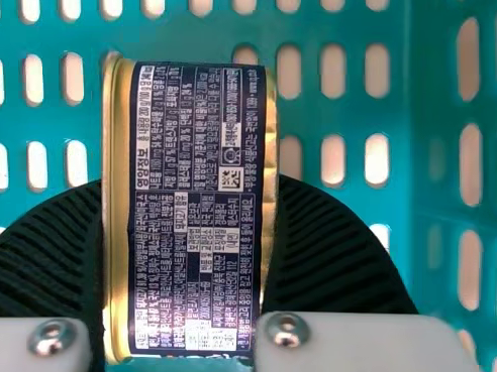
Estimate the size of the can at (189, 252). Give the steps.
Physical size ≈ 8.1 cm
Edge pixels: (189, 64), (189, 355)
Size in pixels = 355 - 64 = 291 px
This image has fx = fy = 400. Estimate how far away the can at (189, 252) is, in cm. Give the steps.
Depth = focal length × physical size / size in pixels = 400 × 8.1 / 291 = 11.1 cm
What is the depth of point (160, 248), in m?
0.107
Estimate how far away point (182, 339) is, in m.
0.109
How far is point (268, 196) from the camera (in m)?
0.108
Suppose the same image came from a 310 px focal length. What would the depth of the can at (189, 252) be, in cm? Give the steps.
Depth = focal length × physical size / size in pixels = 310 × 8.1 / 291 = 8.6 cm
